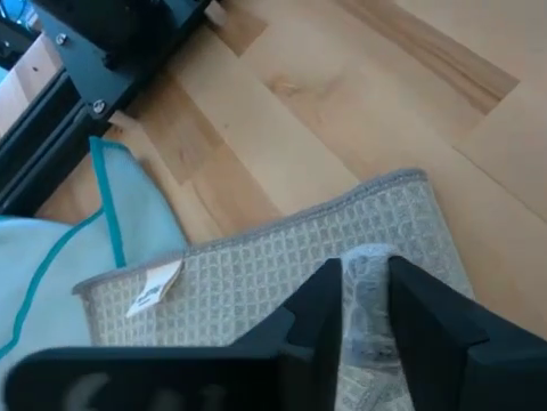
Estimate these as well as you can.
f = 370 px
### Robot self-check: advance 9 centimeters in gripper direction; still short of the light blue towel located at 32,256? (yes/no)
yes

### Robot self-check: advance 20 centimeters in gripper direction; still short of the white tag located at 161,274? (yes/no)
no

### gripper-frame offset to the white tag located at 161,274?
113 millimeters left, 59 millimeters down, 101 millimeters forward

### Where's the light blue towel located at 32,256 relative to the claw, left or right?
left

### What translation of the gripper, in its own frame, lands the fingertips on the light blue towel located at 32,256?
230 millimeters left, 69 millimeters down, 145 millimeters forward

